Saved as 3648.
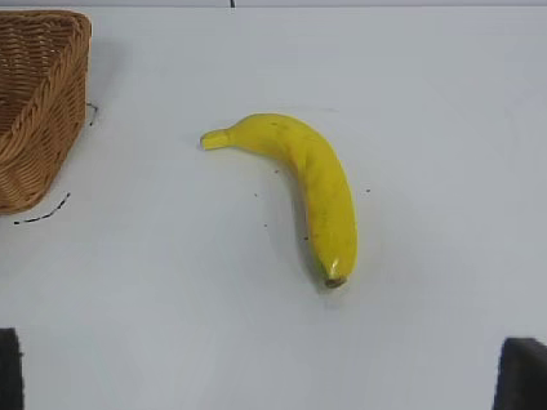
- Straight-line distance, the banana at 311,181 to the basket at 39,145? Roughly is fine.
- About 21 cm.
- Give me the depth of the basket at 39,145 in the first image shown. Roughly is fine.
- About 49 cm.
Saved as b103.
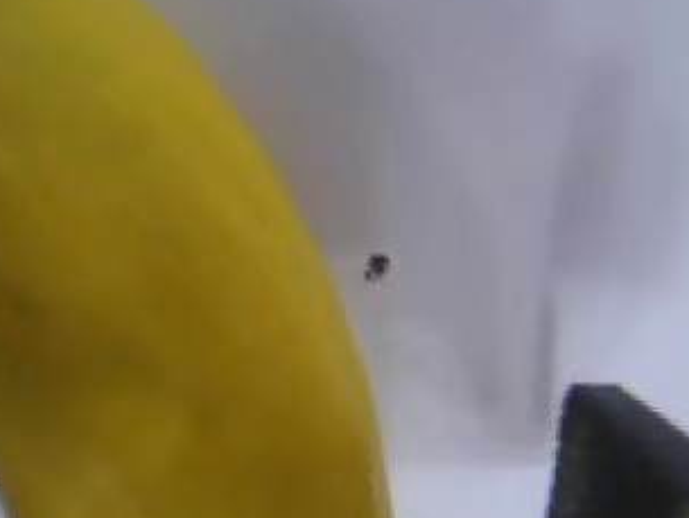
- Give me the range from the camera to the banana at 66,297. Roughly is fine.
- About 11 cm.
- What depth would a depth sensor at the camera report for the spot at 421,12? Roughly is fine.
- About 13 cm.
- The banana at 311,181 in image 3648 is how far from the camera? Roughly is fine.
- About 48 cm.
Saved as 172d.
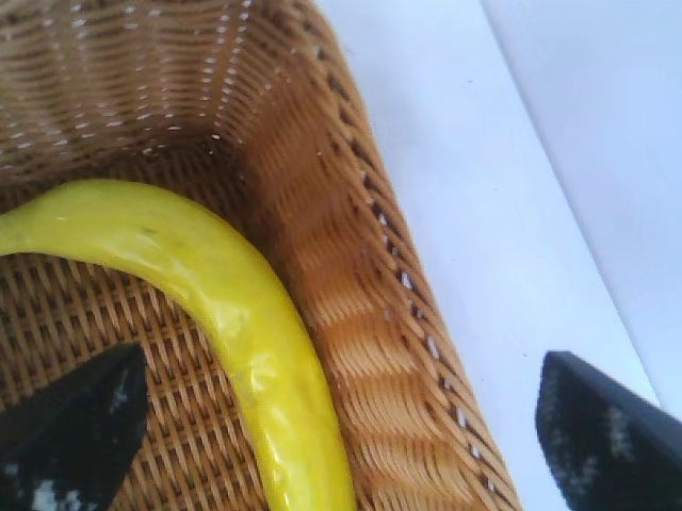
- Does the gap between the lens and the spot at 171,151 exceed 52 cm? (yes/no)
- No.
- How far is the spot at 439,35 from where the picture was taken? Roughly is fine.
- About 36 cm.
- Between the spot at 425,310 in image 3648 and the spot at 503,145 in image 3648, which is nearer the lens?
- The spot at 425,310 in image 3648.
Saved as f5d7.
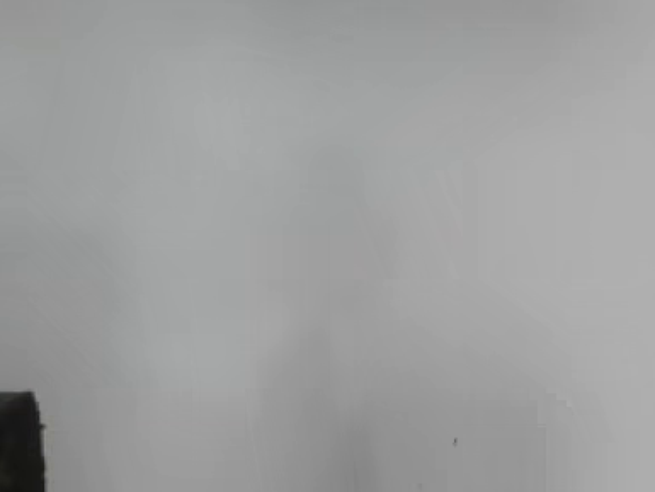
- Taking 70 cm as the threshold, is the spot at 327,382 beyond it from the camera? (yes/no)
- No.
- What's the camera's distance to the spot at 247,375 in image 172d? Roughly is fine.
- About 24 cm.
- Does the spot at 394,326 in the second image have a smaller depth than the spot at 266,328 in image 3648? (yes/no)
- Yes.
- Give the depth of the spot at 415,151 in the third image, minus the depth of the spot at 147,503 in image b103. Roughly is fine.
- 23 cm.
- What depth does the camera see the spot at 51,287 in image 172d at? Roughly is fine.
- About 26 cm.
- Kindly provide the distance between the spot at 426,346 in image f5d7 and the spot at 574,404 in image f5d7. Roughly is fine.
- About 6 cm.
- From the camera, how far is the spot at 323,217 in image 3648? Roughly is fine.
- About 45 cm.
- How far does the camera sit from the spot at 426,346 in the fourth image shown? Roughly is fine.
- About 36 cm.
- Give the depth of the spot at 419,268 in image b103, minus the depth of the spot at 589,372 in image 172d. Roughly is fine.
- 3 cm.
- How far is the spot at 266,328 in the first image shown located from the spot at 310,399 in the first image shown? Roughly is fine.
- About 6 cm.
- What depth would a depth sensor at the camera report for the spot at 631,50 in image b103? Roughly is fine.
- About 13 cm.
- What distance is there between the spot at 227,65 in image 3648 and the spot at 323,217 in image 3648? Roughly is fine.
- About 26 cm.
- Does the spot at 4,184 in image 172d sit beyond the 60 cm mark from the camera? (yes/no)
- No.
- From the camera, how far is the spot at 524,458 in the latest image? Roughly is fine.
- About 34 cm.
